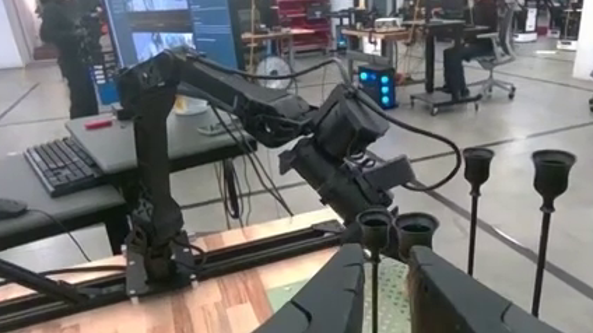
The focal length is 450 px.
[request] Could you tell me how far apart point 27,20 and point 403,115 really are?
[reply] The distance is about 445.6 cm.
[request] closer one? point 355,123 / point 150,270
[reply] Point 355,123 is nearer.
[request] depth of point 255,286
[reply] Looks like 84.9 cm.
[request] Estimate how far from the lens point 27,20 is.
[reply] The depth is 561.9 cm.
